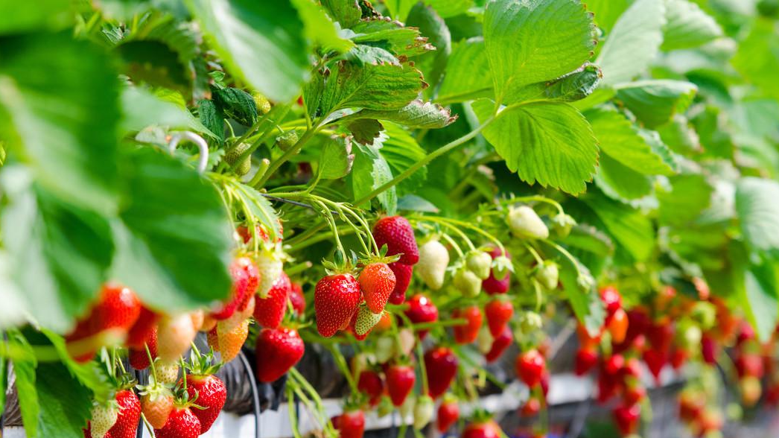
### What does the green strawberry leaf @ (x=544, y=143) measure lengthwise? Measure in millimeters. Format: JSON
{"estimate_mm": 91}

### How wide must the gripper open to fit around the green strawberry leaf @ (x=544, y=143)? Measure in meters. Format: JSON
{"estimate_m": 0.058}

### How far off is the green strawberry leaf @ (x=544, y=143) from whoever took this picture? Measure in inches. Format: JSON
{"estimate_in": 33.9}

